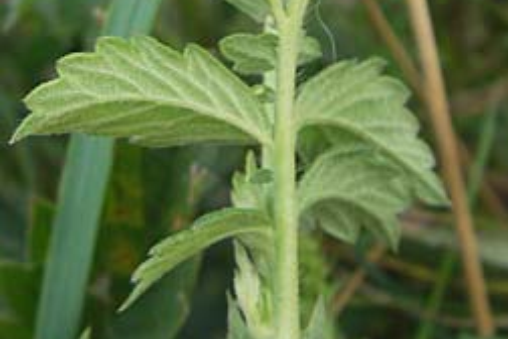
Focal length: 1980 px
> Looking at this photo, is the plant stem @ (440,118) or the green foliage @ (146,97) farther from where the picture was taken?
The plant stem is deeper.
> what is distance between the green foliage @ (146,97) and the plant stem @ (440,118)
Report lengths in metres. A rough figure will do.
My estimate is 0.11 m.
